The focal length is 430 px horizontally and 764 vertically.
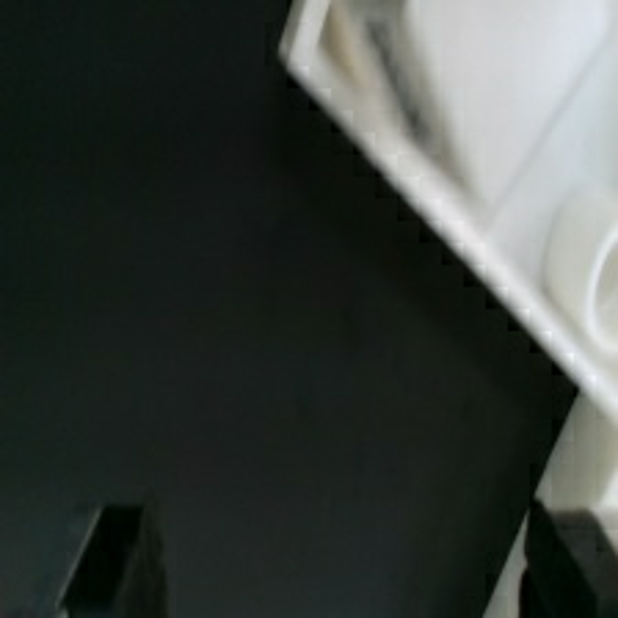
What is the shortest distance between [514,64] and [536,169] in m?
0.028

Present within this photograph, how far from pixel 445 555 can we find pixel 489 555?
0.98 inches

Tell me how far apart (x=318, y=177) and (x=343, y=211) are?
1.3 cm

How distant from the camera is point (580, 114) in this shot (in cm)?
18.2

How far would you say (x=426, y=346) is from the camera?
19.9cm

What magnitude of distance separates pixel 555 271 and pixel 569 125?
0.035 meters

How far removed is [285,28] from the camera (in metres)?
0.162

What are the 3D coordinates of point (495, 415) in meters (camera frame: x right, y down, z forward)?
(0.088, 0.030, 0.213)

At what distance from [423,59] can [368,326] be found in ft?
0.217

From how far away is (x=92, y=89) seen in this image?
156 millimetres

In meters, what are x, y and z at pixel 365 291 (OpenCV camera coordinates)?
(0.023, -0.003, 0.189)

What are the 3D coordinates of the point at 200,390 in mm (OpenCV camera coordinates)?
(-49, 21, 187)

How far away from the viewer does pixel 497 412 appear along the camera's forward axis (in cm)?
21.3

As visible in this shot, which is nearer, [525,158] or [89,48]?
[89,48]

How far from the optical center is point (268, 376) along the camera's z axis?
0.190m

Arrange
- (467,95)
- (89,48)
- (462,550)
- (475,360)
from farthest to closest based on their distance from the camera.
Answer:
(462,550)
(475,360)
(467,95)
(89,48)

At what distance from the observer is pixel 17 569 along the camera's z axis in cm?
19.2

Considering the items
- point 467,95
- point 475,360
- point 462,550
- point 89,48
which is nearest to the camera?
point 89,48

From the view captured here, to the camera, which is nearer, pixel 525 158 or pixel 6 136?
pixel 6 136

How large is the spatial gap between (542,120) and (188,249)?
0.147 m

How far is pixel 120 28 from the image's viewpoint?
15.3 cm

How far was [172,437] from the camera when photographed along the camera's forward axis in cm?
19.0

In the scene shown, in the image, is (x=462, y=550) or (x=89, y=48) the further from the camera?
(x=462, y=550)
